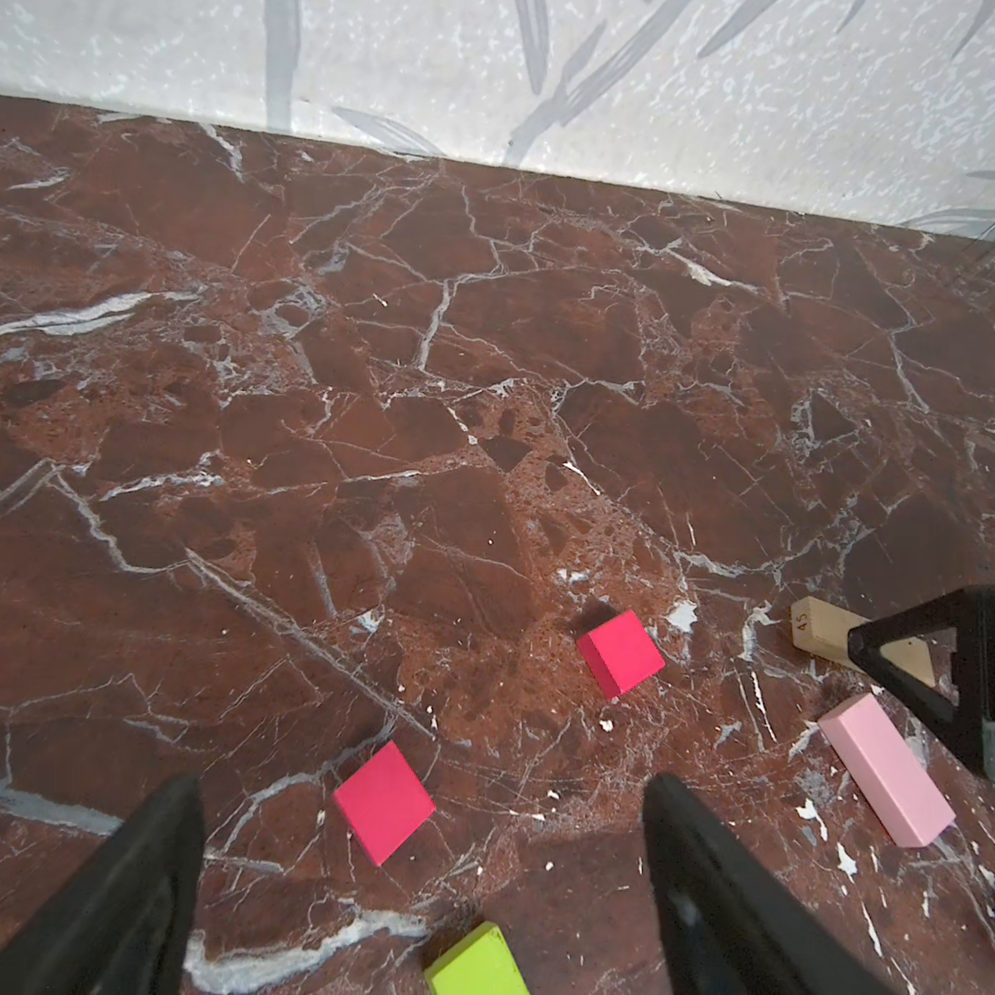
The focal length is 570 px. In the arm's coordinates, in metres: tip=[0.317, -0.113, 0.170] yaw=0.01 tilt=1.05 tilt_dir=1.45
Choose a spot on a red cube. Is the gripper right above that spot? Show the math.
Red cube: pixel (384, 802)
Going straight down, the gripper lands at: (330, 854)
Error right in the picture ~ 0.018 m
Error up in the picture ~ 0.016 m
Picture right, in the arm's axes = (cos(yaw), sin(yaw)) = (cos(0.01), sin(0.01)) = (1.000, 0.010)
Picture up, in the arm's axes = (-sin(yaw), cos(yaw)) = (-0.010, 1.000)
Move = error right * picture right + error up * picture up = 0.018 * (1.000, 0.010) + 0.016 * (-0.010, 1.000) = (0.018, 0.016) m
New position = tip + move = (0.317, -0.113) + (0.018, 0.016) = (0.335, -0.097) m
Distance to move = sqrt(0.018**2 + 0.016**2) = 0.024 m
Lined up (within 0.02 m)? 0.024 >= 0.02, so no
